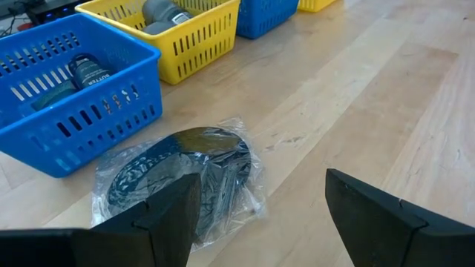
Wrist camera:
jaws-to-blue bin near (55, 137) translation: Left: 124 millimeters, up: 5 millimeters and forward: 41 millimeters
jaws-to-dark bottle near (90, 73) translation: Left: 147 millimeters, up: 35 millimeters and forward: 128 millimeters
